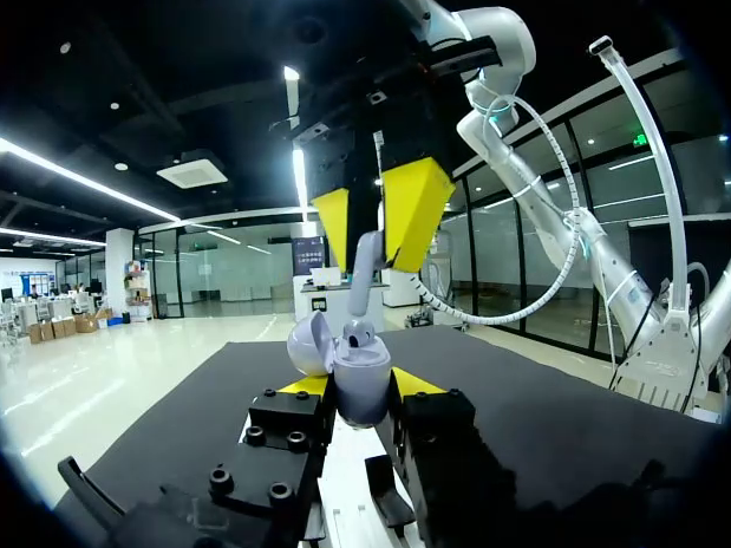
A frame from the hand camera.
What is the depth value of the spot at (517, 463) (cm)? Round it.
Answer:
Depth: 15 cm.
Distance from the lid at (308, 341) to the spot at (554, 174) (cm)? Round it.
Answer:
Best guess: 302 cm.
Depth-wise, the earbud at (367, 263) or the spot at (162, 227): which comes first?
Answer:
The earbud at (367, 263), by the look of it.
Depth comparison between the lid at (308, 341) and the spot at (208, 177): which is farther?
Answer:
My answer is the spot at (208, 177).
